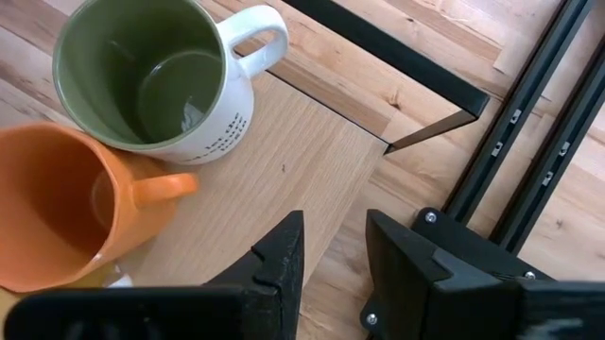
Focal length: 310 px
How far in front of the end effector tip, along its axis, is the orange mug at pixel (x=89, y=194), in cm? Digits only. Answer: 12.1
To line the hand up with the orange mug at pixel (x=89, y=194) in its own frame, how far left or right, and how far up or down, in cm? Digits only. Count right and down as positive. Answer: (-18.3, 4.6)
